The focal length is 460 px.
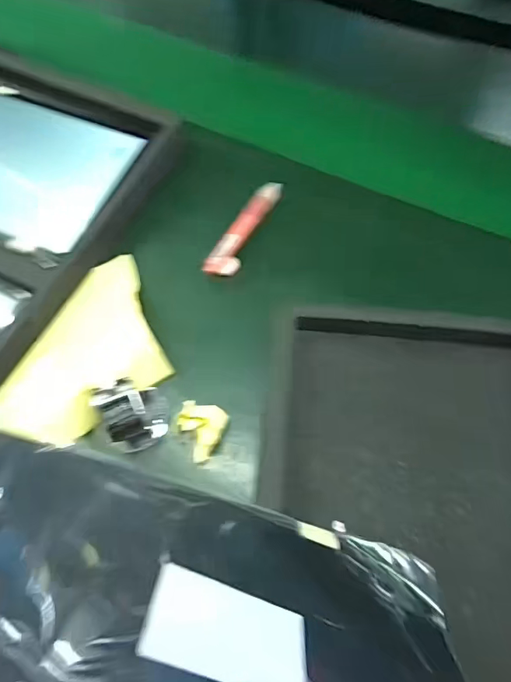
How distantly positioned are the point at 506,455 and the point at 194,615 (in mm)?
247

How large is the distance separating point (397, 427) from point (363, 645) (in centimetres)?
15.6

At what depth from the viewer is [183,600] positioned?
20.1 centimetres

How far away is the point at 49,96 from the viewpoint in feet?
1.65

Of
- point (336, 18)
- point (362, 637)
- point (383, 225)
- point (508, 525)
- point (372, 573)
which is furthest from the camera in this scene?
point (336, 18)

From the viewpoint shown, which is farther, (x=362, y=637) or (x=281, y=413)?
(x=281, y=413)

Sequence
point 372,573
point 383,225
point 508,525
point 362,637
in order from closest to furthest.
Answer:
point 362,637 < point 372,573 < point 508,525 < point 383,225

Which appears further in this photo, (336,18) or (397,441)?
(336,18)

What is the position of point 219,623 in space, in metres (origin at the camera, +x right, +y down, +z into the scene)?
(-0.015, 0.117, 0.199)

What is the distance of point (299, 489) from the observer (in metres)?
0.33

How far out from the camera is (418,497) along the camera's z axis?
0.33 metres

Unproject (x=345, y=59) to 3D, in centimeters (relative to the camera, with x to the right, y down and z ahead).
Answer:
(22.9, -71.6, 115.1)

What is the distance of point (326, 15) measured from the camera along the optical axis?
1.04 meters

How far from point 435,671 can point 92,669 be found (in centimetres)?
15.8

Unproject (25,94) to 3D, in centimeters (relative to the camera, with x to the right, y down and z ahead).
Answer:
(-25.5, -27.3, 50.1)

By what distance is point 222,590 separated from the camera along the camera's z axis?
0.707ft

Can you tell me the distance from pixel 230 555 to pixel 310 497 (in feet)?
0.28

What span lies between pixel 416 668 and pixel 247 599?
89 millimetres

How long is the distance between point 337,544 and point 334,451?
8.2cm

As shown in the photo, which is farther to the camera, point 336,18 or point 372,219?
point 336,18

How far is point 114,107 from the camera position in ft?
1.65

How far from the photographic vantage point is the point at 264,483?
31.6 centimetres

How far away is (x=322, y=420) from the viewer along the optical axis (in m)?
0.35
